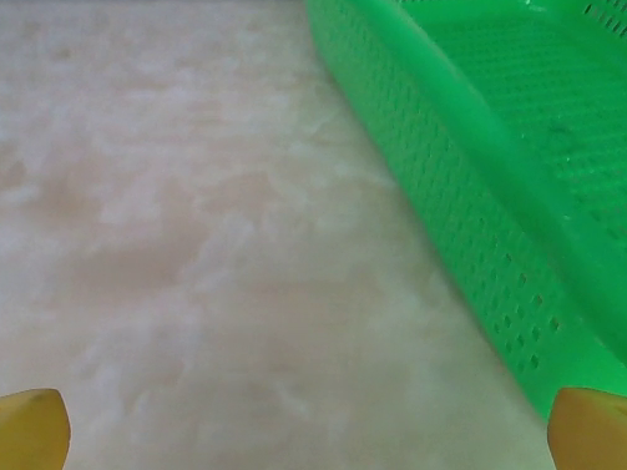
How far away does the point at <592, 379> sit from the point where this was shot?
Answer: 12.4 centimetres.
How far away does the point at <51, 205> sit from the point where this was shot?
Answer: 22.5 centimetres.
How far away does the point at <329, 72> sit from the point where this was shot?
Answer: 30.9 centimetres.
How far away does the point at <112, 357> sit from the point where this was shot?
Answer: 17.7 centimetres.
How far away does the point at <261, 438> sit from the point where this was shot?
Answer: 16.1 centimetres.
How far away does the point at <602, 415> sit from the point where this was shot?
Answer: 8.0 centimetres.
